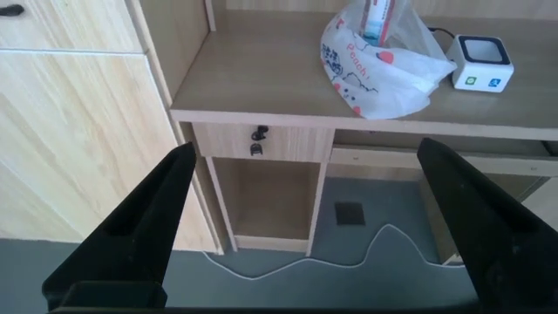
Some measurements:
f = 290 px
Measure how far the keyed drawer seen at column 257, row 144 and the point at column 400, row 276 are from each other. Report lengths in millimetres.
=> Approx. 758 millimetres.
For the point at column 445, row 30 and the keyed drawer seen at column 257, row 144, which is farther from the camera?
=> The point at column 445, row 30.
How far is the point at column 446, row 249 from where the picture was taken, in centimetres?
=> Approx. 100.2 centimetres.
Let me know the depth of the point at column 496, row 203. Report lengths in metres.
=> Approx. 0.089 metres.
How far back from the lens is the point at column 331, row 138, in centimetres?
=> Approx. 57.2 centimetres.
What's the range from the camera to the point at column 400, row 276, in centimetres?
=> Approx. 99.7 centimetres.
